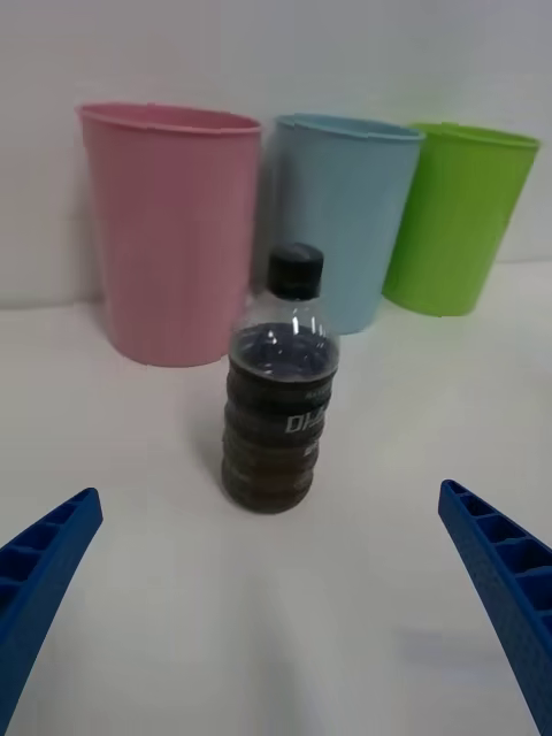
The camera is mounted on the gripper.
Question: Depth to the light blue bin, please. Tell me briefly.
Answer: Estimated at 18.5 inches.

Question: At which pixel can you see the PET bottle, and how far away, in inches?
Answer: [278, 398], 10.3 inches

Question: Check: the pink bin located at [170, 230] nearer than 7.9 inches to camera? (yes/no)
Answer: No

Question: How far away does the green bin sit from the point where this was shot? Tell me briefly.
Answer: About 21.7 inches.

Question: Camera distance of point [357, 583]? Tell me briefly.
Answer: Approximately 11.0 inches.

